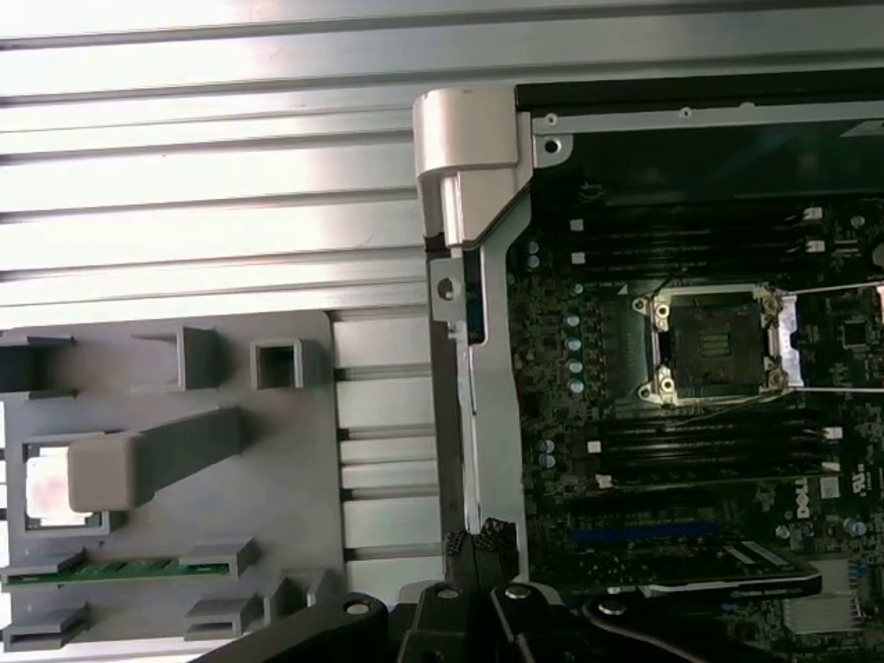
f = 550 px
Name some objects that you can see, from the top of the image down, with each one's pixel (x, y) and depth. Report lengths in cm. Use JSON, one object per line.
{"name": "green motherboard", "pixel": [700, 391], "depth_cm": 34.5}
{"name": "green RAM module", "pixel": [158, 568], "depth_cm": 33.8}

